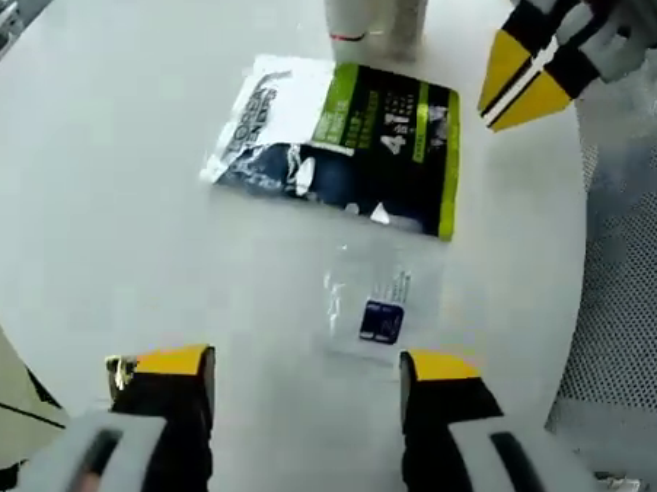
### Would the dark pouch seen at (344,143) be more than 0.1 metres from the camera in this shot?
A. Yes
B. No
A

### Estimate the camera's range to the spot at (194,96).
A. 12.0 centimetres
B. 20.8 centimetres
B

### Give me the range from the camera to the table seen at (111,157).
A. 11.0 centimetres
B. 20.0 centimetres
B

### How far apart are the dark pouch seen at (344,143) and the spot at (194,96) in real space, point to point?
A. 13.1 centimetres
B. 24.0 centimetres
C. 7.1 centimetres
A

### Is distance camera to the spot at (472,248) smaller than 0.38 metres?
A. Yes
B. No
A

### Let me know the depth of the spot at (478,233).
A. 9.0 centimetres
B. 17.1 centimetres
B

